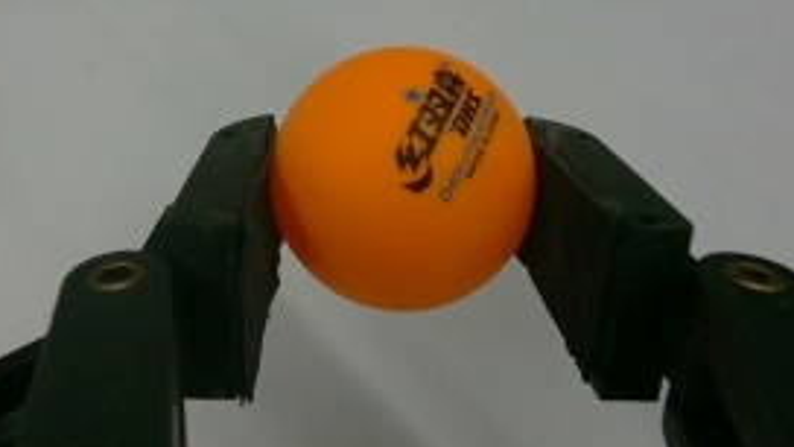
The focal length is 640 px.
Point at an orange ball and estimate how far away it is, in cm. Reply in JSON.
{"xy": [401, 167], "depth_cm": 7.9}
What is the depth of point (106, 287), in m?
0.066
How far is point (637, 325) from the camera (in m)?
0.072
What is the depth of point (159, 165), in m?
0.185
